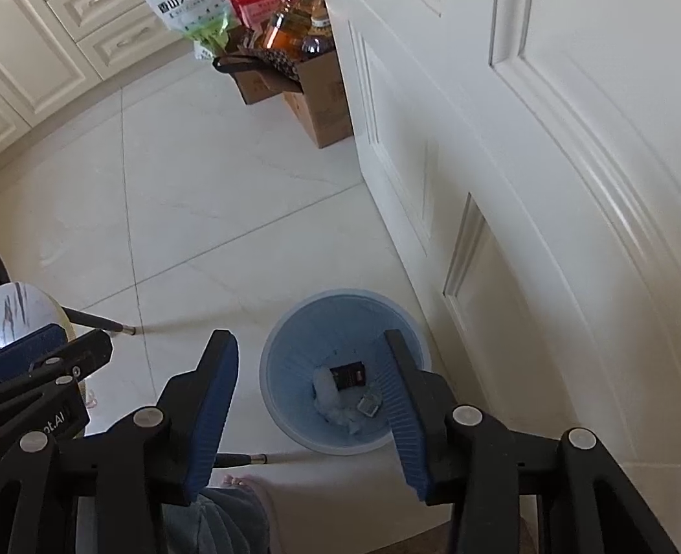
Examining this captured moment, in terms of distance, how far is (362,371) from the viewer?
0.781 metres

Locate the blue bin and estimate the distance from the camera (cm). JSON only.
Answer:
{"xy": [345, 330], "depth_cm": 73.5}

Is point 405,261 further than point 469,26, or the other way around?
point 405,261

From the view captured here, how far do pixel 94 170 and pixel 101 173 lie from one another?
0.179 feet

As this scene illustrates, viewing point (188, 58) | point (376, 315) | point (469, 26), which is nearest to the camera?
point (469, 26)

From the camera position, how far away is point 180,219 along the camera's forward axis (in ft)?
3.496

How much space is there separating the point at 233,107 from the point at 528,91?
46.19 inches

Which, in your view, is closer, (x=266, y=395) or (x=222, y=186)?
(x=266, y=395)

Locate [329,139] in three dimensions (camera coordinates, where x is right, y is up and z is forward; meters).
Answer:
(-0.028, 0.373, 1.040)

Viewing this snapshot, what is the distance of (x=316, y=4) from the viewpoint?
2.539 feet

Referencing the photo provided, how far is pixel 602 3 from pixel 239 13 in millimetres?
1170

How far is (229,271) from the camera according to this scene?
986 millimetres

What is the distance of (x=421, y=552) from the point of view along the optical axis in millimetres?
694

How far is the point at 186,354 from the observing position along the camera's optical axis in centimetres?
92.6

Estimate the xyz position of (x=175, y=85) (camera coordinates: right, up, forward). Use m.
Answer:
(-0.614, 0.712, 1.278)

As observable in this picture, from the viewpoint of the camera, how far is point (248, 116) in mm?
1158

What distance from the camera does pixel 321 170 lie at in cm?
104.4

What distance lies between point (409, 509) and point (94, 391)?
85.9 centimetres
